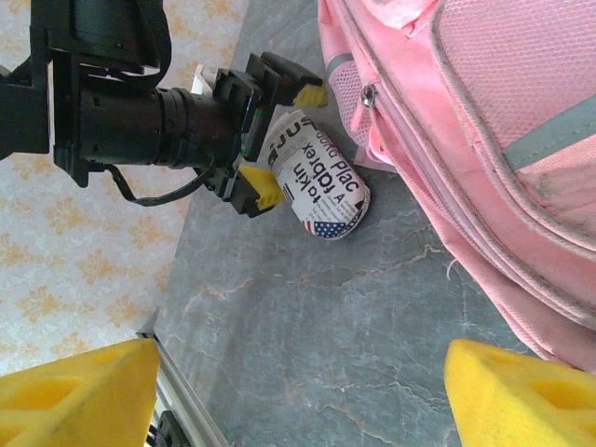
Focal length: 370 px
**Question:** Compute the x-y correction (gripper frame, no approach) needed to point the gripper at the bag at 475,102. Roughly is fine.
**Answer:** right by 0.06 metres; up by 0.05 metres

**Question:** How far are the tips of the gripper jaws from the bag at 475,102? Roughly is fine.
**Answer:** roughly 0.11 metres

